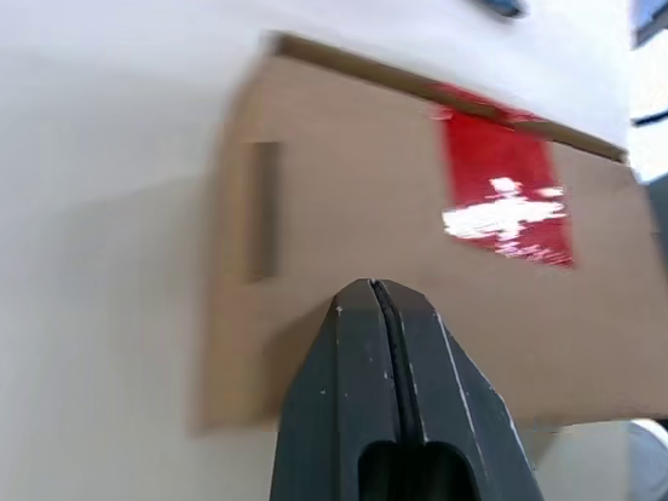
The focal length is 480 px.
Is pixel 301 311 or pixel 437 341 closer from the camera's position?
pixel 437 341

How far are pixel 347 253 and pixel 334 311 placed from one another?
3.0cm

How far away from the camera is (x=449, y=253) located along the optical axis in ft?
0.382

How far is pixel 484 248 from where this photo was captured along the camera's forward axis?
0.122 m

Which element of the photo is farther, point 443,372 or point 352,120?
point 352,120

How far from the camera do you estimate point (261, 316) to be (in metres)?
0.092

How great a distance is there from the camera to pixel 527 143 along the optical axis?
150 mm

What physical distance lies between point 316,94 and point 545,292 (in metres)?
0.078

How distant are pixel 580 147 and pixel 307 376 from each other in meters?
0.141

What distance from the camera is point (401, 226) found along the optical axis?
0.114 metres

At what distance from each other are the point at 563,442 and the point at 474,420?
131 mm

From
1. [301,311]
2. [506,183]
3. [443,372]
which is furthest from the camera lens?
[506,183]

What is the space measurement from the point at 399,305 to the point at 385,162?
0.054 m

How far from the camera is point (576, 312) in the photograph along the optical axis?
126 millimetres

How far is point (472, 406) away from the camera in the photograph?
0.199ft

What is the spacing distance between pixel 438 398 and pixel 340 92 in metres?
0.087

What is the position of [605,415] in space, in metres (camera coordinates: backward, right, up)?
(-0.114, 0.066, -0.040)

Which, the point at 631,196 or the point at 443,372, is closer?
the point at 443,372

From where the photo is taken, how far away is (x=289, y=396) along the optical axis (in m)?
0.064

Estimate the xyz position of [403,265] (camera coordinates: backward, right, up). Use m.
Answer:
(-0.109, 0.016, -0.003)

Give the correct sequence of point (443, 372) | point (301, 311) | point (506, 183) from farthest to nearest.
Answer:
point (506, 183)
point (301, 311)
point (443, 372)

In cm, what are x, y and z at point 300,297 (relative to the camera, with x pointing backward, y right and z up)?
(-9.5, -0.7, -0.9)

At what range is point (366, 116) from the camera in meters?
0.124
